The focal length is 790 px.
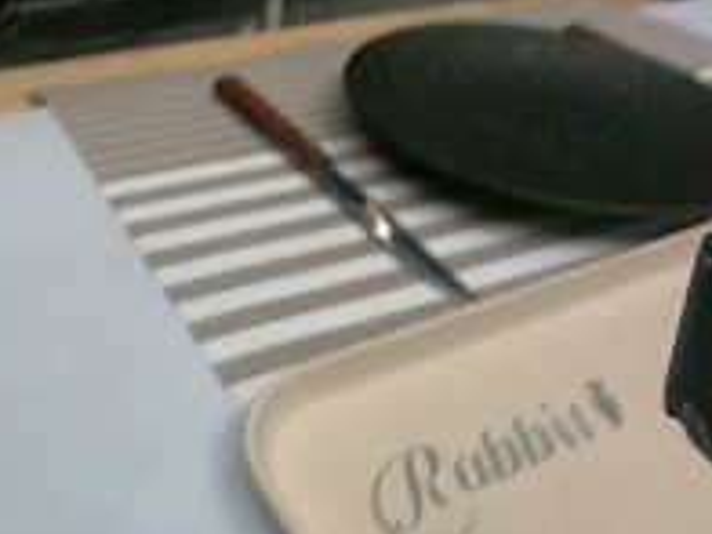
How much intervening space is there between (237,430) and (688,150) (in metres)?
0.28

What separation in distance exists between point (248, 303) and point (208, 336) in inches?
0.95

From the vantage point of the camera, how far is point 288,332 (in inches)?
11.46

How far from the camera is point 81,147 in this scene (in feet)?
1.22

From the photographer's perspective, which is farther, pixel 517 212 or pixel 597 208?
pixel 517 212

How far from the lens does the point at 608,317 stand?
32.2 cm

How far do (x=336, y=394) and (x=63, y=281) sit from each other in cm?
11.5

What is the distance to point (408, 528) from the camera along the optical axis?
0.23m

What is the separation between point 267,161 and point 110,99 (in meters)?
0.11

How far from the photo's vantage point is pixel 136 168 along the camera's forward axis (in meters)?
0.36

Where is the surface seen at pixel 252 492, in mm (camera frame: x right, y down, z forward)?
(-31, 66, 234)

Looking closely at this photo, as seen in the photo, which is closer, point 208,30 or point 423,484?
point 423,484

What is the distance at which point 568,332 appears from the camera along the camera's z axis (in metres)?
0.31

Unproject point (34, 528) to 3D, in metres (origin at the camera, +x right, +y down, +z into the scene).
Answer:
(-0.089, 0.073, 0.211)

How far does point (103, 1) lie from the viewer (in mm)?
2132

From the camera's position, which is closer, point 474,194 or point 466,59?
point 474,194

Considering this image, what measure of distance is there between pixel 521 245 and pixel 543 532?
14.5cm

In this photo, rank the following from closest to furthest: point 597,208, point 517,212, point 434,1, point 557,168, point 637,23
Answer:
point 597,208 < point 517,212 < point 557,168 < point 637,23 < point 434,1

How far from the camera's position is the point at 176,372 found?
0.871ft

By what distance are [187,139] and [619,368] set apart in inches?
8.71

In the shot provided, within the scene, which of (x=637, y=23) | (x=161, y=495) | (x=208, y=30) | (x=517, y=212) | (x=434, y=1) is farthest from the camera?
(x=434, y=1)

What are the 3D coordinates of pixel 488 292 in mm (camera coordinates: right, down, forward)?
(50, 10, 327)

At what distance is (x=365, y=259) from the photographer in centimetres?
33.2
